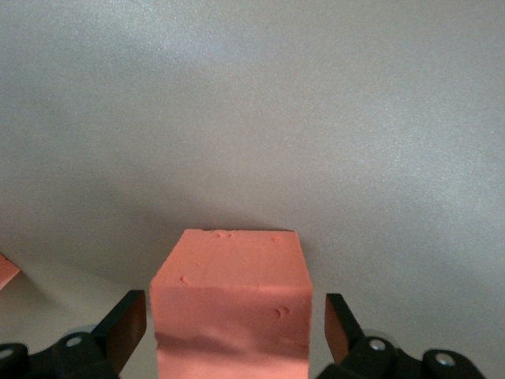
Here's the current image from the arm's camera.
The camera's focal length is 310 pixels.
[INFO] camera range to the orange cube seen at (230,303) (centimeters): 12
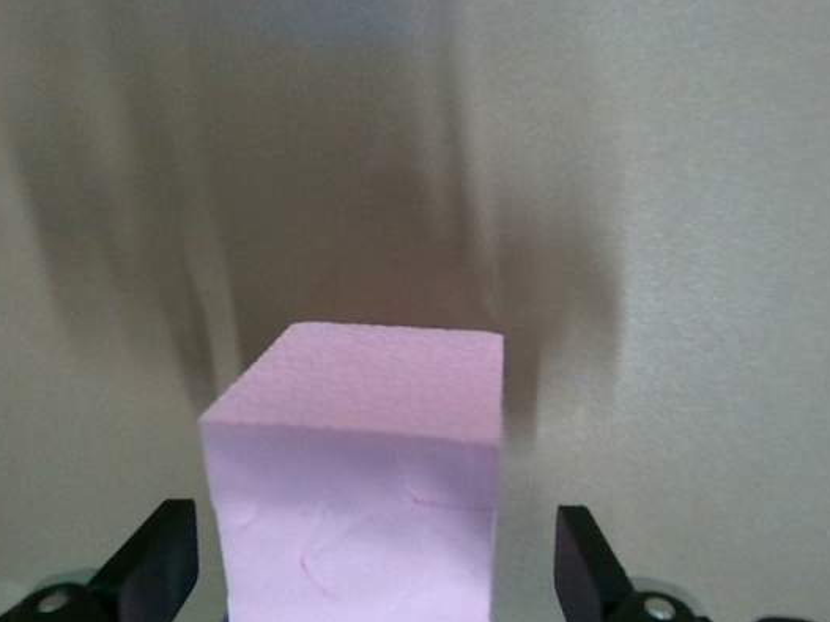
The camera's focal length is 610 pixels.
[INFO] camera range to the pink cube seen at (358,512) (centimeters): 12
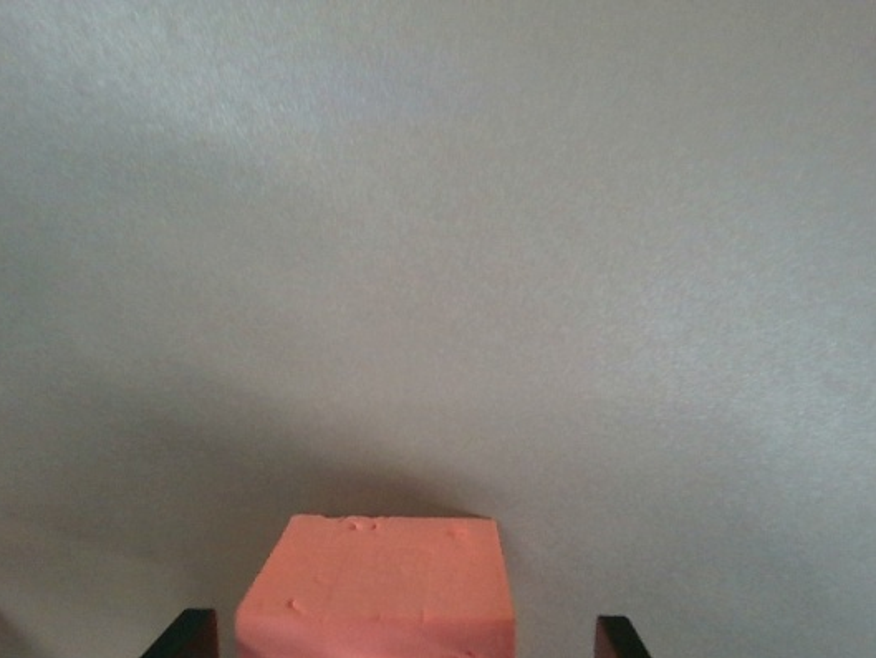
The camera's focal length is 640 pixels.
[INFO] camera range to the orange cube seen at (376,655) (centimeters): 14
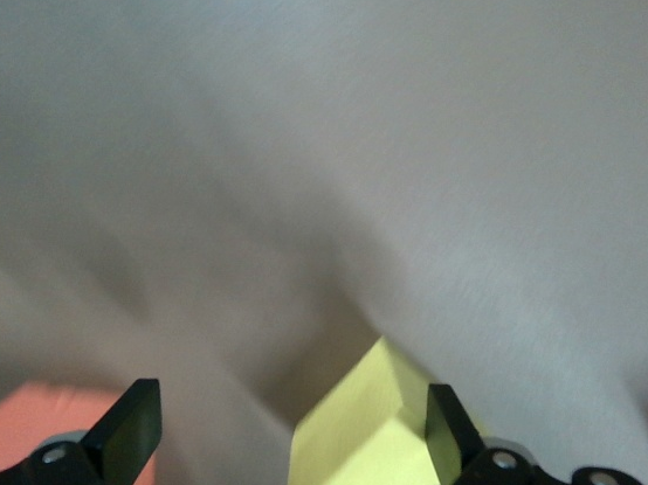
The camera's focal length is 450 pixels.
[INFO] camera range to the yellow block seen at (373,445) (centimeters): 14
